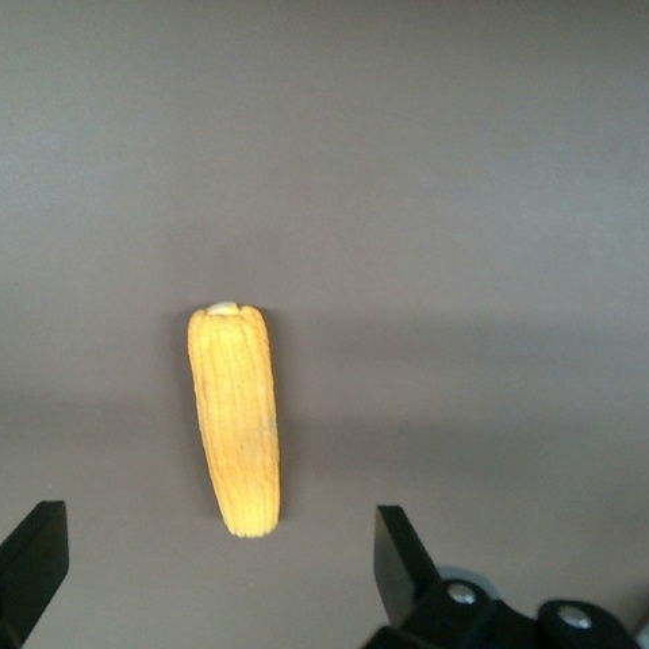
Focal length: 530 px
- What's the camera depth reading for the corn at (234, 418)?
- 32.1 centimetres
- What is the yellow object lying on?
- A plain grey surface.
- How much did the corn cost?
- Can't tell from the photo.
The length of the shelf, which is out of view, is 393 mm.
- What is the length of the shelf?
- The shelf is 393 mm long.
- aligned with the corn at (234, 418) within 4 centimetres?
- Yes
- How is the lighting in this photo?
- The lighting is dim and uneven, with soft shadows across the grey surface.
